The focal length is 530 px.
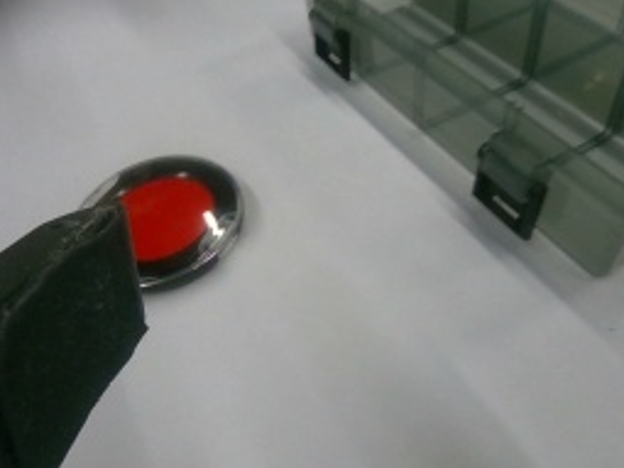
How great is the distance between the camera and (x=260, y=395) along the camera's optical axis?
15.6 centimetres

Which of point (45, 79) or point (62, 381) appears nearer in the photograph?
point (62, 381)

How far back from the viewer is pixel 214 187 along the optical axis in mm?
206

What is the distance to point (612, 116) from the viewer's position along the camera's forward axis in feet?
0.66

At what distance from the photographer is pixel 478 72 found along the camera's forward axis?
9.64 inches

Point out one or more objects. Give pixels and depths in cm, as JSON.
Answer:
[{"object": "red button", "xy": [165, 216], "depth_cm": 19.8}]

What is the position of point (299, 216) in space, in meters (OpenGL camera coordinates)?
(-0.004, 0.006, -0.200)

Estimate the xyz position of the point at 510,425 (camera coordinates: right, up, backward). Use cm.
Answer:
(5.4, -5.2, -14.0)

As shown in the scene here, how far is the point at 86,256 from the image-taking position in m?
0.08

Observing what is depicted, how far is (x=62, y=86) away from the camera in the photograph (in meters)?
0.28

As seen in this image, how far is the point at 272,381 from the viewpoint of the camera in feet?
0.52

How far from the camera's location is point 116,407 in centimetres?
16.0

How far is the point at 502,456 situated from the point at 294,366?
2.49 inches

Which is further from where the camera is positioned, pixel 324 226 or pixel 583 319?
pixel 324 226

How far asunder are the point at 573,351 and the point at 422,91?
11.0 centimetres

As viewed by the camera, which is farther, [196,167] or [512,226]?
[196,167]

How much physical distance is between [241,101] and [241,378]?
13.9 cm

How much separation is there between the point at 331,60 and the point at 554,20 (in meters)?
0.10
